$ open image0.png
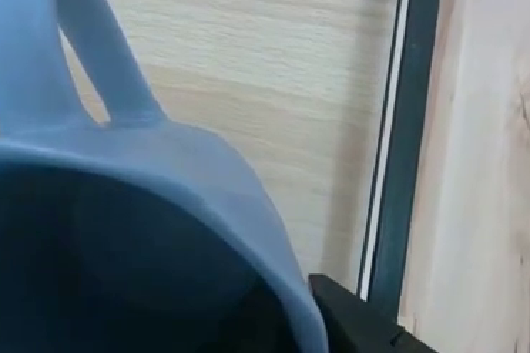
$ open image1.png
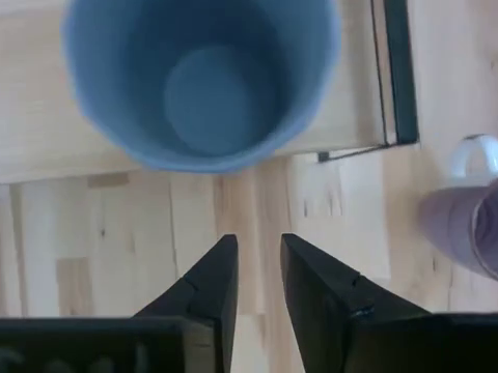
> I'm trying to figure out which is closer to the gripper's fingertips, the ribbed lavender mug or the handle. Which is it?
the handle
